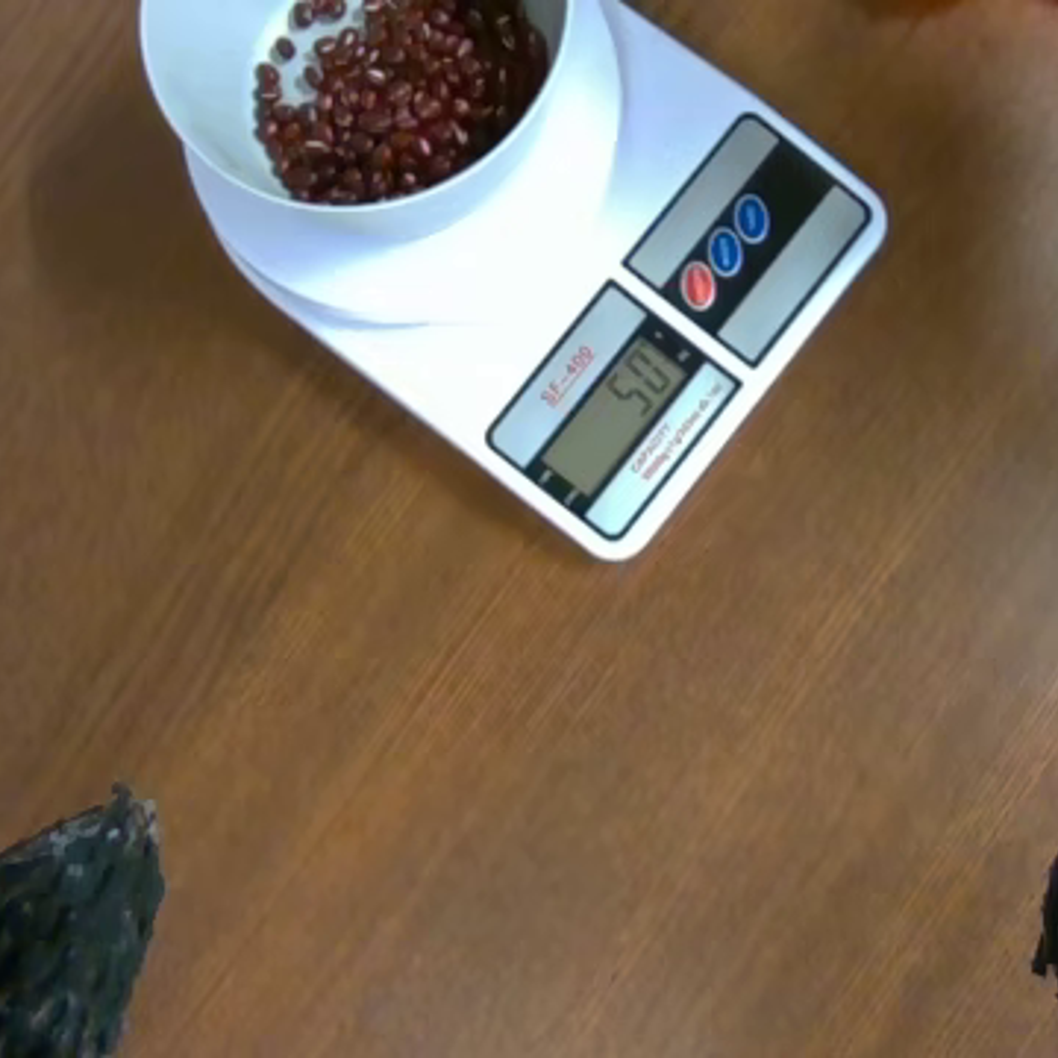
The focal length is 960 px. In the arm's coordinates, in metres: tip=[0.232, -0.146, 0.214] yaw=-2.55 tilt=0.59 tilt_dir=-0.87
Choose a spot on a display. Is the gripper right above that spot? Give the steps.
Display: at (621, 409)
Where the gripper would land: (663, 721)
Gap right in the picture ≈ -0.013 m
Gap up in the picture ≈ 0.100 m
Picture right, in the arm's axes = (cos(yaw), sin(yaw)) = (cos(-2.55), sin(-2.55)) = (-0.830, -0.558)
Picture up, in the arm's axes = (-sin(yaw), cos(yaw)) = (0.558, -0.830)
Move = gap right · picture right + gap up · picture up = -0.013 · (-0.830, -0.558) + 0.100 · (0.558, -0.830) = (0.067, -0.076) m
New position = tip + move = (0.232, -0.146) + (0.067, -0.076) = (0.299, -0.222) m
Length of the move = √(0.067² + (-0.076)²) = 0.101 m
Lined up (within 0.02 m)? 0.101 ≥ 0.02, so no
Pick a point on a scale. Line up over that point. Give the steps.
Scale: at (580, 327)
Where the gripper would land: (663, 721)
Gap right in the picture ≈ -0.026 m
Gap up in the picture ≈ 0.127 m
Picture right, in the arm's axes = (cos(yaw), sin(yaw)) = (cos(-2.55), sin(-2.55)) = (-0.830, -0.558)
Picture up, in the arm's axes = (-sin(yaw), cos(yaw)) = (0.558, -0.830)
Move = gap right · picture right + gap up · picture up = -0.026 · (-0.830, -0.558) + 0.127 · (0.558, -0.830) = (0.092, -0.091) m
New position = tip + move = (0.232, -0.146) + (0.092, -0.091) = (0.324, -0.237) m
Length of the move = √(0.092² + (-0.091)²) = 0.129 m
Lined up already (within 0.02 m)? 0.129 ≥ 0.02, so no
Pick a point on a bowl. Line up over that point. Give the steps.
Bowl: at (201, 74)
Where the gripper would land: (663, 721)
Gap right in the picture ≈ -0.135 m
Gap up in the picture ≈ 0.190 m
Picture right, in the arm's axes = (cos(yaw), sin(yaw)) = (cos(-2.55), sin(-2.55)) = (-0.830, -0.558)
Picture up, in the arm's axes = (-sin(yaw), cos(yaw)) = (0.558, -0.830)
Move = gap right · picture right + gap up · picture up = -0.135 · (-0.830, -0.558) + 0.190 · (0.558, -0.830) = (0.218, -0.082) m
New position = tip + move = (0.232, -0.146) + (0.218, -0.082) = (0.450, -0.228) m
Length of the move = √(0.218² + (-0.082)²) = 0.233 m
Lined up already (within 0.02 m)? 0.233 ≥ 0.02, so no
